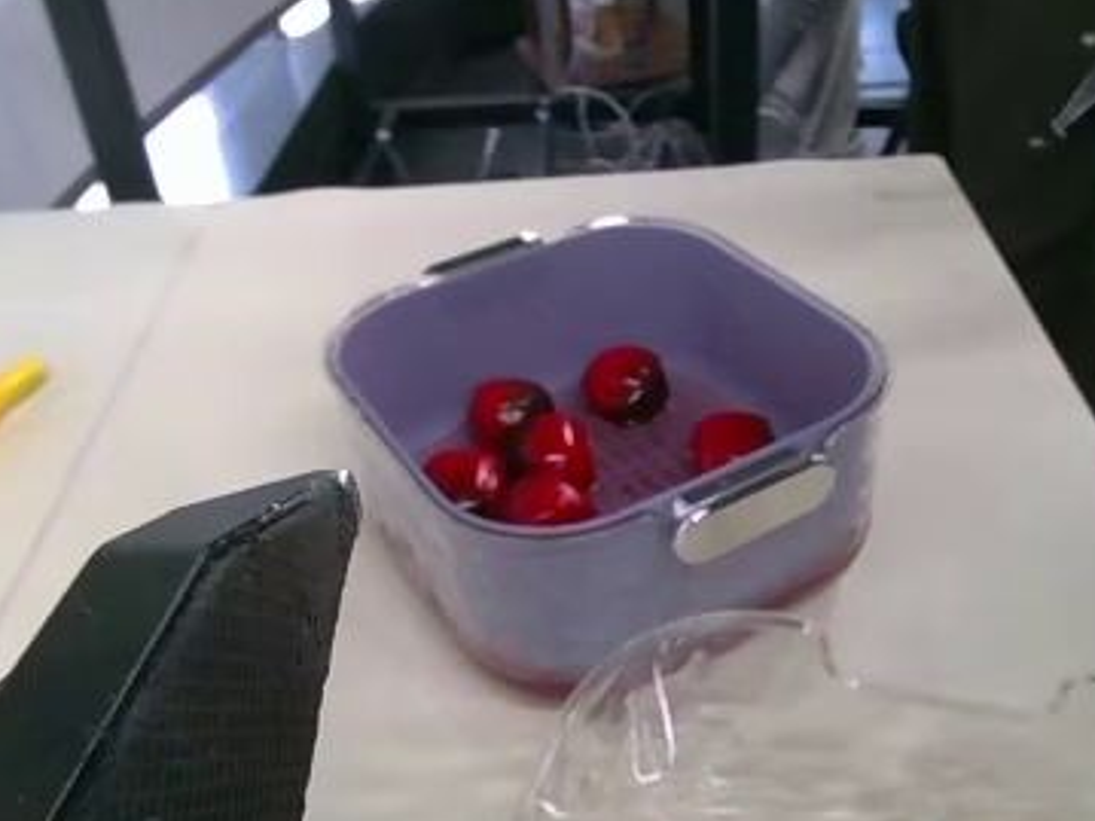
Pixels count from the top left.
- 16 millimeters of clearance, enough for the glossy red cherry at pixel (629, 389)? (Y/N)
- N
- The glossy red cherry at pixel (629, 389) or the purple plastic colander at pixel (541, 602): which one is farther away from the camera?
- the glossy red cherry
